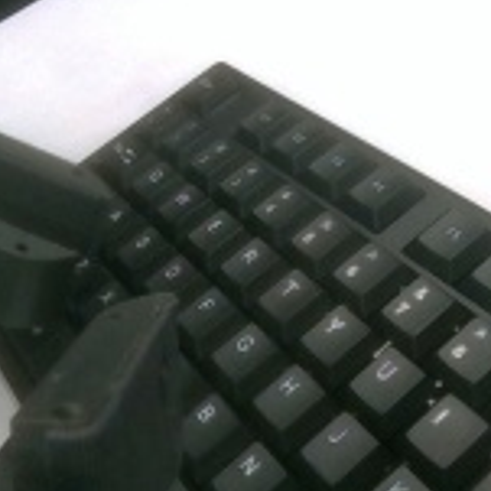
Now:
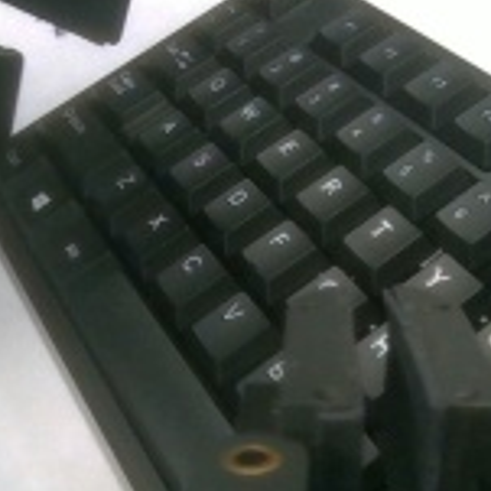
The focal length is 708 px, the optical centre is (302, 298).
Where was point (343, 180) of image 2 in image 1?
[258, 250]
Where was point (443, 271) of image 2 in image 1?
[339, 319]
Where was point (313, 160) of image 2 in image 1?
[234, 235]
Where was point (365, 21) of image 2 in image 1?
[278, 111]
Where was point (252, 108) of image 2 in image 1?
[184, 195]
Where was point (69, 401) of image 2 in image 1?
hidden
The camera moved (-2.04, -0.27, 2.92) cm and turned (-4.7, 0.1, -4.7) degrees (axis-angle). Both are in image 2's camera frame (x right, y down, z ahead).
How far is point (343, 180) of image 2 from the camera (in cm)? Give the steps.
In image 1: (258, 250)
Lens distortion: small
With the camera's turn undone = (258, 250) rotated by (4.7, -0.1, 4.7) degrees = (263, 188)
Disparity in x = 263 − 343 = -80 px
Pixels from centre = 263 − 302 = -39 px
Depth = (focal length × move right − pixels from centre × move ahead) / disparity = (708 × (-2.04) − (-39) × 2.92) / (-80) = (-1444.32 − (-113.88)) / (-80) = -1330.44 / (-80) = 16.6 cm
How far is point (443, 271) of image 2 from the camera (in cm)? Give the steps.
In image 1: (339, 319)
Lens distortion: small
With the camera's turn undone = (339, 319) rotated by (4.7, -0.1, 4.7) degrees = (338, 264)
Disparity in x = 338 − 443 = -105 px
Pixels from centre = 338 − 302 = 36 px
Depth = (focal length × move right − pixels from centre × move ahead) / disparity = (708 × (-2.04) − 36 × 2.92) / (-105) = (-1444.32 − 105.12) / (-105) = -1549.44 / (-105) = 14.8 cm
